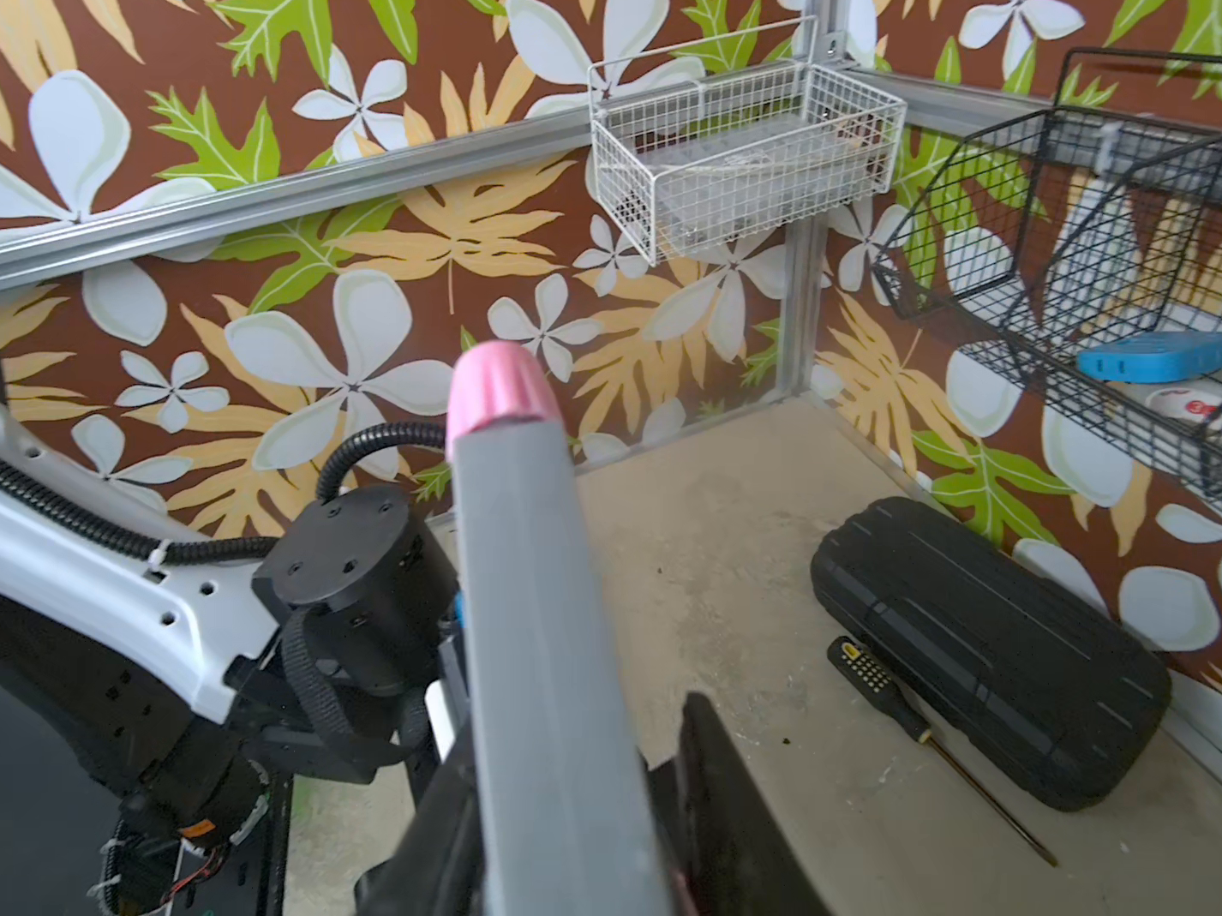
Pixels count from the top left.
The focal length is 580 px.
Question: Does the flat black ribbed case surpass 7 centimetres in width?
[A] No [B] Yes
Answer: B

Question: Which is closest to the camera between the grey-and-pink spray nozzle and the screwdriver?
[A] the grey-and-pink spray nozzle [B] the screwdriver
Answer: A

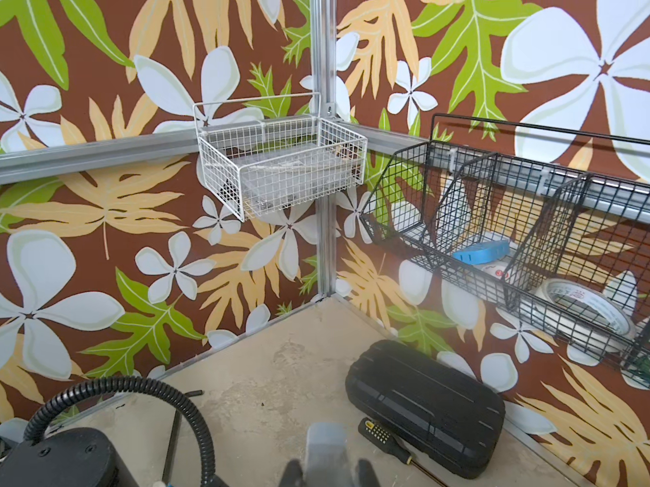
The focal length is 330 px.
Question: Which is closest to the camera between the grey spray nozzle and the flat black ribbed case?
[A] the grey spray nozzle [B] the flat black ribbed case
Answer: A

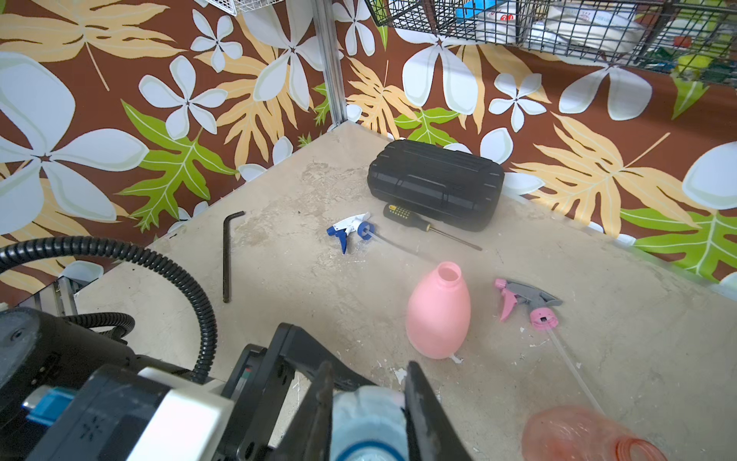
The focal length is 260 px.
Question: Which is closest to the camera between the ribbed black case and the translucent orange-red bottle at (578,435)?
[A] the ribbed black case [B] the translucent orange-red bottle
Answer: B

